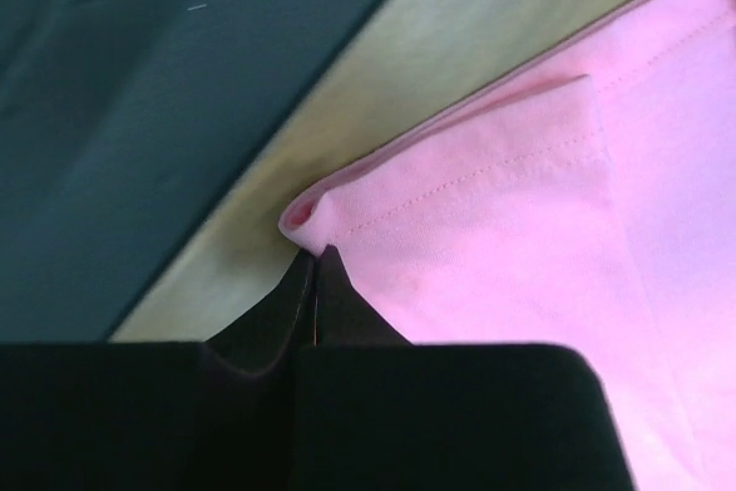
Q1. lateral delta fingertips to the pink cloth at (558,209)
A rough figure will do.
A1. 3in right, more or less.

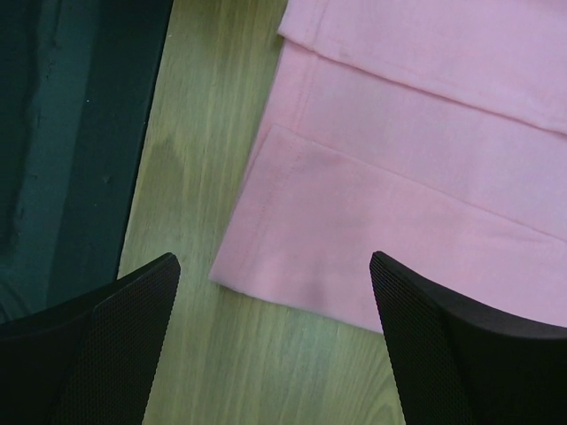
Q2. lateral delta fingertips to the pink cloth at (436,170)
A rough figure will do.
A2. 4in right, more or less.

